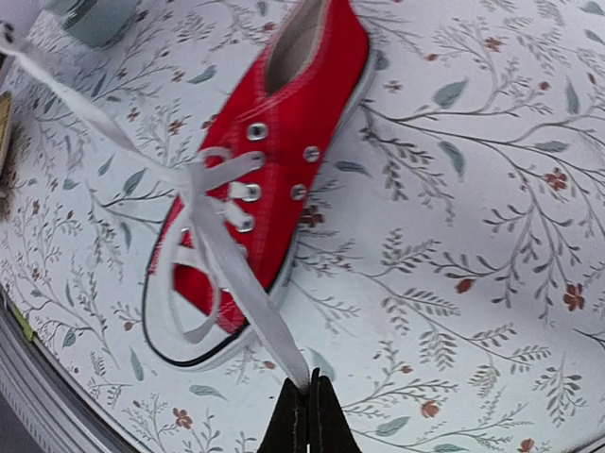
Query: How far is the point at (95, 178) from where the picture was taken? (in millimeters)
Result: 256 mm
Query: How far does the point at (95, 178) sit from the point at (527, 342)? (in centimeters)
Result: 36.5 cm
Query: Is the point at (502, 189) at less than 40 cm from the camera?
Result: yes
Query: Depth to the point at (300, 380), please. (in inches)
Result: 3.3 in
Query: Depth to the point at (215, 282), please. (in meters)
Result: 0.160 m
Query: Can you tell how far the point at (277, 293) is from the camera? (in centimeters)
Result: 18.3 cm
